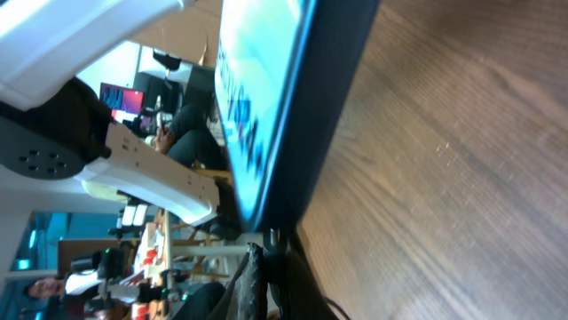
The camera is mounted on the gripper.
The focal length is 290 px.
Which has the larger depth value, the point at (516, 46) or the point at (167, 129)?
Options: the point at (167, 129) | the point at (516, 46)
the point at (167, 129)
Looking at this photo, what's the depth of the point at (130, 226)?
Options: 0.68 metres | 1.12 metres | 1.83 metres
1.83 metres
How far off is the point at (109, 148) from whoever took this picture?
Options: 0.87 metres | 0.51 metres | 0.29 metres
0.29 metres
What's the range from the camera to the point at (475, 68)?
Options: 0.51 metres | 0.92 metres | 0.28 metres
0.28 metres
